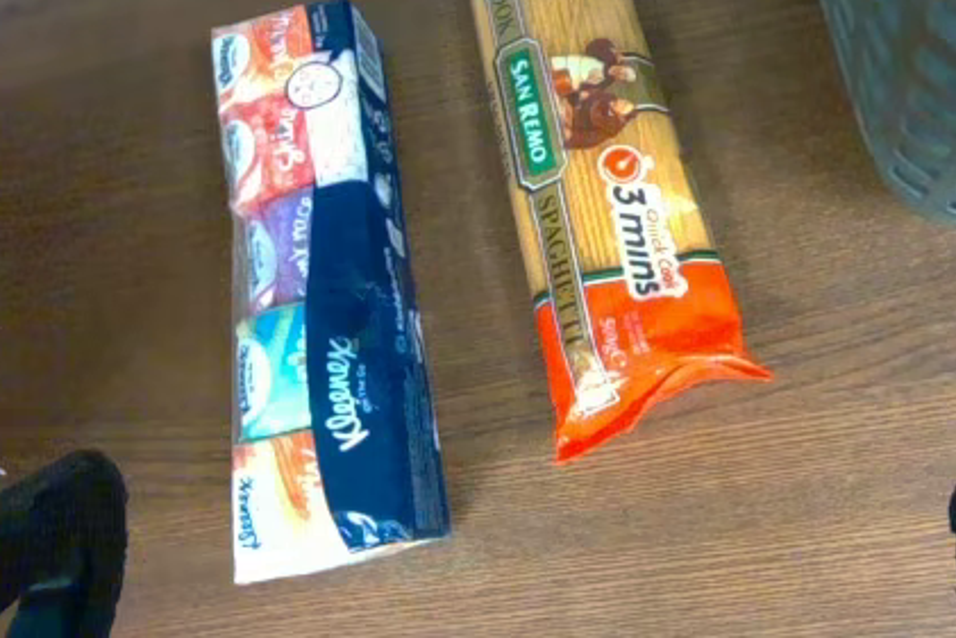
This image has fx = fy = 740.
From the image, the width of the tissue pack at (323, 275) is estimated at 76 millimetres.
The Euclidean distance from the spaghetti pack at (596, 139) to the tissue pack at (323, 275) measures 133 millimetres.
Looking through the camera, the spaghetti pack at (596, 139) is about 334 millimetres away.
